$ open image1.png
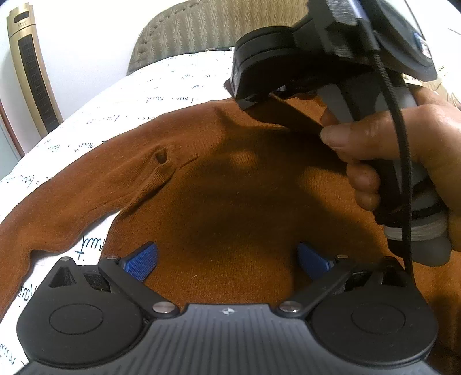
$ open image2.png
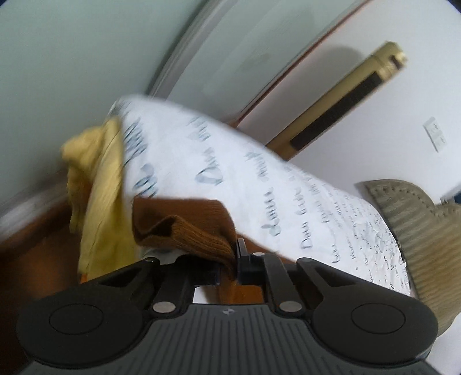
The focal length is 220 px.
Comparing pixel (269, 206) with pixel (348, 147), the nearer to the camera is pixel (269, 206).
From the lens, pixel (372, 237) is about 52.5 centimetres away.
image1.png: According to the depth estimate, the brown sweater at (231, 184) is 19.0 centimetres from the camera.
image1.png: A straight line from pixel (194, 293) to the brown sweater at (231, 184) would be 9.8 centimetres long.
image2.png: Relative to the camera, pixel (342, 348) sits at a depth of 3.9 centimetres.
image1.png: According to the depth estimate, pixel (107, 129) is 26.9 centimetres from the camera.
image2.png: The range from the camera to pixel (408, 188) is 88.4 centimetres.
